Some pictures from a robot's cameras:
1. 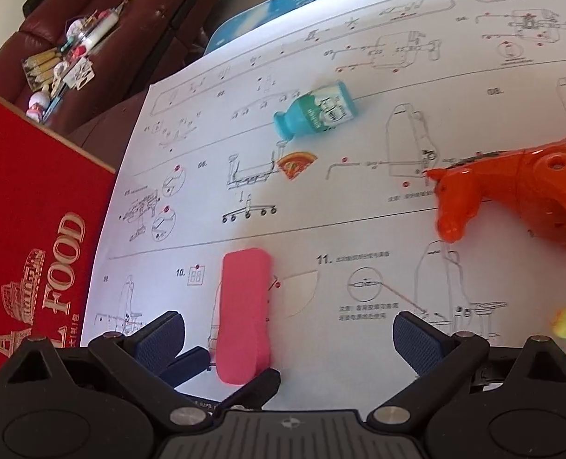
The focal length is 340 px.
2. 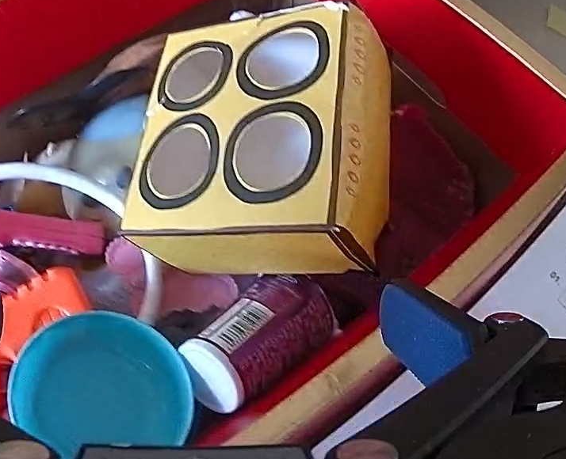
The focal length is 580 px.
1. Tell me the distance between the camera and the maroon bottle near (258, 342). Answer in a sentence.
From the look of it, the maroon bottle near (258, 342) is 23.3 cm from the camera.
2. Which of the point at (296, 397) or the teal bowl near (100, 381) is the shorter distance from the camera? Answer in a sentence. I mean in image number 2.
Comparing the point at (296, 397) and the teal bowl near (100, 381), the smaller distance from the camera belongs to the point at (296, 397).
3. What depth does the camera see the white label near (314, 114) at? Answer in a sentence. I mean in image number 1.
The camera is separated from the white label near (314, 114) by 24.6 cm.
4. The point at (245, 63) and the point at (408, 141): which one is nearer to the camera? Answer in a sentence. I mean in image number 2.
Measured from the camera, the closer of the point at (245, 63) and the point at (408, 141) is the point at (245, 63).
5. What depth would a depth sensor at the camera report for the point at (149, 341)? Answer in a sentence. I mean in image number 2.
Measured from the camera, the point at (149, 341) is 23.5 cm away.
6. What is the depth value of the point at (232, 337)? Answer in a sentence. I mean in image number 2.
In camera coordinates, the point at (232, 337) has a depth of 23.1 cm.
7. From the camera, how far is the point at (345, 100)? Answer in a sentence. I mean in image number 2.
The scene depth at the point at (345, 100) is 22.0 cm.
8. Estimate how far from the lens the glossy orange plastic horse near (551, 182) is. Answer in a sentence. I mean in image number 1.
The estimated depth of the glossy orange plastic horse near (551, 182) from the camera is 11.5 cm.
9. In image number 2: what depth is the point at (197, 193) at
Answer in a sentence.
The point at (197, 193) is at a depth of 23.1 cm.
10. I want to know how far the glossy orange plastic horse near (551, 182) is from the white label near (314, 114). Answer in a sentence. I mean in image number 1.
The Euclidean distance from the glossy orange plastic horse near (551, 182) to the white label near (314, 114) measures 17.2 cm.
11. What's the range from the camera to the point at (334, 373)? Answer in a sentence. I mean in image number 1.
The camera sees the point at (334, 373) at a depth of 19.1 cm.
